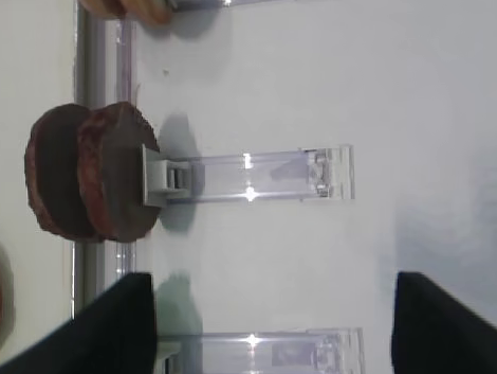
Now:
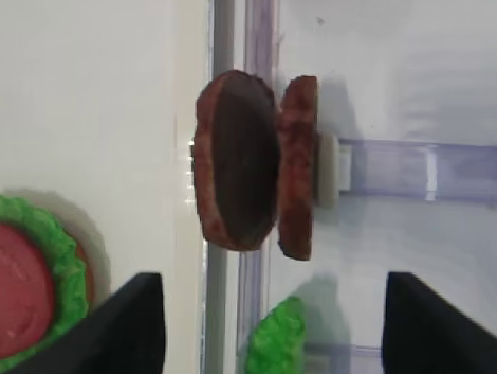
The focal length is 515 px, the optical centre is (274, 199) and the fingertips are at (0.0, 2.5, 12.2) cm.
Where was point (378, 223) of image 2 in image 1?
[216, 224]
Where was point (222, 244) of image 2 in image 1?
[52, 228]
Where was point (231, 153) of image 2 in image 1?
[59, 162]
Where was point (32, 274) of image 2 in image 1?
out of view
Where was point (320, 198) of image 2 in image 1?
[143, 198]
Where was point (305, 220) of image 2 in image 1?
[100, 199]
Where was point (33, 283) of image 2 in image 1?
out of view
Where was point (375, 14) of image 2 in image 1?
[206, 63]
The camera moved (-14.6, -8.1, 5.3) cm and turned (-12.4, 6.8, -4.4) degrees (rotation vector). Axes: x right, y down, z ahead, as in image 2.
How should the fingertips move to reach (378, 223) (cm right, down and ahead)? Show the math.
Same point in image 1: (216, 224)
Lens distortion: small
Corrected for the turn = (216, 224) rotated by (12.4, -6.8, 4.4) degrees = (154, 104)
Disparity in x = 154 - 378 = -224 px
Pixels from centre = 154 - 274 = -120 px
Depth = (focal length * move right - pixels from centre * move ahead) / disparity = (515 * (-14.6) - (-120) * 5.3) / (-224) = (-7519 - (-636)) / (-224) = -6883 / (-224) = 30.7 cm
Right of the camera = (x - centre x) * depth / focal length = (378 - 274) * 30.7 / 515 = 6.2 cm
Down from the camera = (y - centre y) * depth / focal length = (223 - 199) * 30.7 / 515 = 1.4 cm
From the fingertips = (right, down, depth) - fingertips = (6.2, 1.4, 30.7) - (0.0, 2.5, 12.2) = (6.2, -1.1, 18.5) cm
Between the fingers? no
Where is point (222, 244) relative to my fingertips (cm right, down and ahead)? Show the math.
Same point in image 1: (52, 228)
Lens distortion: small
Corrected for the turn = (52, 228) rotated by (12.4, -6.8, 4.4) degrees = (-26, 93)
Disparity in x = -26 - 222 = -248 px
Pixels from centre = -26 - 274 = -300 px
Depth = (focal length * move right - pixels from centre * move ahead) / disparity = (515 * (-14.6) - (-300) * 5.3) / (-248) = (-7519 - (-1590)) / (-248) = -5929 / (-248) = 23.9 cm
Right of the camera = (x - centre x) * depth / focal length = (222 - 274) * 23.9 / 515 = -2.4 cm
Down from the camera = (y - centre y) * depth / focal length = (244 - 199) * 23.9 / 515 = 2.1 cm
From the fingertips = (right, down, depth) - fingertips = (-2.4, 2.1, 23.9) - (0.0, 2.5, 12.2) = (-2.4, -0.4, 11.7) cm
Between the fingers? no
